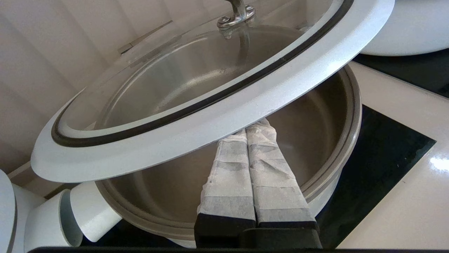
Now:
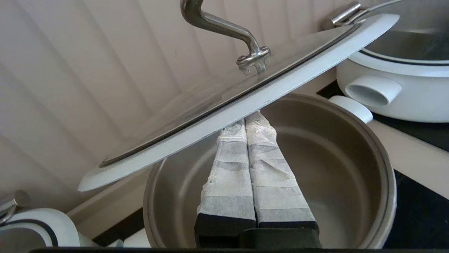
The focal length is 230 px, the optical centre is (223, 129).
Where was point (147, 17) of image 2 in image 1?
out of view
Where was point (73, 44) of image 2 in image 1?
out of view
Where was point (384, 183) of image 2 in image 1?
[350, 105]
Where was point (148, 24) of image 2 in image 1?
out of view
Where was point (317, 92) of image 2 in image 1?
hidden
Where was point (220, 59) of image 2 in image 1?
out of view
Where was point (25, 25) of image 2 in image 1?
out of view
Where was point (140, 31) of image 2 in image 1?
out of view
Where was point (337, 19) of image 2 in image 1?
out of view
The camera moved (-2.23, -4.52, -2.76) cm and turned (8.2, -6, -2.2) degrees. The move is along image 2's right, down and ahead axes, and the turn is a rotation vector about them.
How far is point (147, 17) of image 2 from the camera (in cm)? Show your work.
Match in image 1: out of view, so can't triangulate
Depth ≈ 38.7 cm
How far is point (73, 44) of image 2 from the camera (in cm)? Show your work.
Match in image 1: out of view, so can't triangulate
Depth ≈ 35.8 cm
